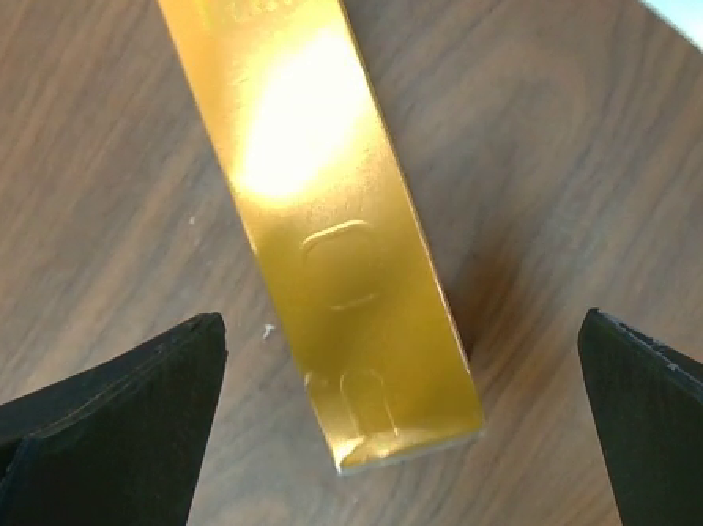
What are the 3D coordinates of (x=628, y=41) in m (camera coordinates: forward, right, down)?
(0.176, 0.082, -0.066)

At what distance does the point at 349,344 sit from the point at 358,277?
0.02 meters

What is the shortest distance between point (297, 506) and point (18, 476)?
0.14 metres

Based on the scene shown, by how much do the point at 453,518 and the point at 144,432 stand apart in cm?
13.0

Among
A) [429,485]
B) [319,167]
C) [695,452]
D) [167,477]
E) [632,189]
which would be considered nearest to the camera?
[695,452]

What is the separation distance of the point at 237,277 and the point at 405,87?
78 mm

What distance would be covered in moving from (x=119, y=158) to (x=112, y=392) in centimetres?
11.5

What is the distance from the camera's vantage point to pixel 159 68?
0.19 m

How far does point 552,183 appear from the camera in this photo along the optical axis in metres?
0.18

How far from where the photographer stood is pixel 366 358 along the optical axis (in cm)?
15.7

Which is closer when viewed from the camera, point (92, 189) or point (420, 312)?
point (420, 312)

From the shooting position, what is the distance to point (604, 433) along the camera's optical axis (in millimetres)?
129

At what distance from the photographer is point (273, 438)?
205mm

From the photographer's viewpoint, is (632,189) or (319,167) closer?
(319,167)

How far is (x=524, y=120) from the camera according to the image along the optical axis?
18.2 centimetres

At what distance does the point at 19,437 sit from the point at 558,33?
0.17 meters

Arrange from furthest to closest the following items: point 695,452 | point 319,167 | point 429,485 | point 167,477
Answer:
point 429,485, point 319,167, point 167,477, point 695,452

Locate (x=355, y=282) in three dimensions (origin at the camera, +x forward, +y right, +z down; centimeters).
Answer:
(15.5, 0.1, 0.5)

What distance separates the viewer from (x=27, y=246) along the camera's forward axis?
202 mm

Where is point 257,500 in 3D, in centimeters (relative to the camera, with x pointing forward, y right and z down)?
(20.8, -3.1, 7.8)

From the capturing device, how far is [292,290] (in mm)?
158

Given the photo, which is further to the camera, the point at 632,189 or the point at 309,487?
the point at 309,487

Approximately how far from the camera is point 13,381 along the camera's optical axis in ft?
0.69
